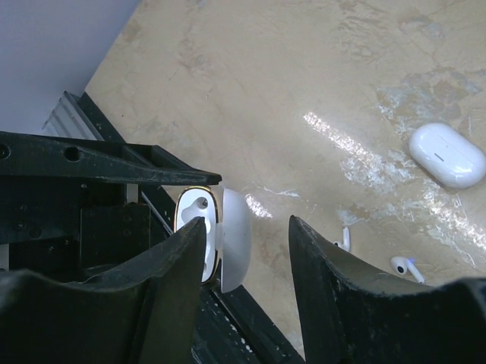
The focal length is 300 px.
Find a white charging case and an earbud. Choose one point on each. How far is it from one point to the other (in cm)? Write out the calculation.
White charging case: at (452, 159), depth ≈ 25.4 cm
Earbud: at (402, 265), depth ≈ 26.8 cm
Gap across the image ≈ 10.1 cm
Depth gap = 26.8 - 25.4 = 1.4 cm
Straight-line distance = √(gap across the image² + depth gap²) = √(10.1² + 1.4²) = 10.2 cm
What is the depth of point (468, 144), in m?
0.253
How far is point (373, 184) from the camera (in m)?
0.304
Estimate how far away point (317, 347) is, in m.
0.084
